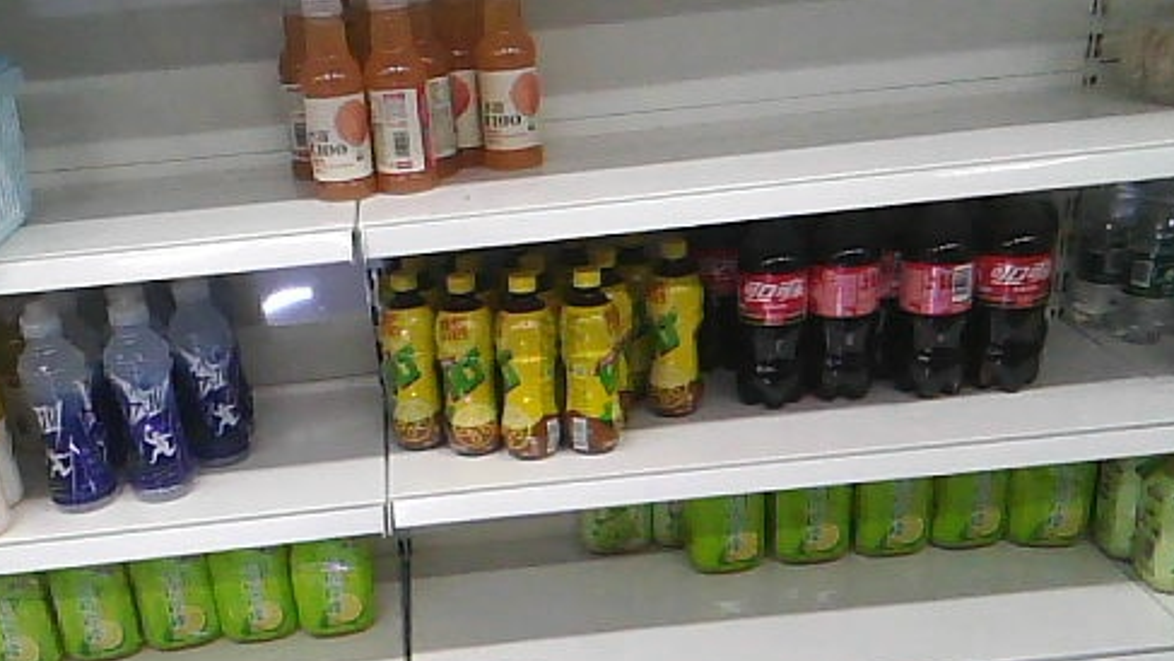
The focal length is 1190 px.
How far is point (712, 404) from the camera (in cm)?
140.4
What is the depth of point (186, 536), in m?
1.260
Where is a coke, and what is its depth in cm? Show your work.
Location: (1018, 227)
Endpoints: (978, 288), (1047, 297)
Size in pixels = √((1047 - 978)² + (297 - 288)²) = 70 px
Actual size ≈ 7.6 cm
Distance from the camera = focal length × actual size / size in pixels = 1190 × 7.6 / 70 = 129.2 cm
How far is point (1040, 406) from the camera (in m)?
1.336
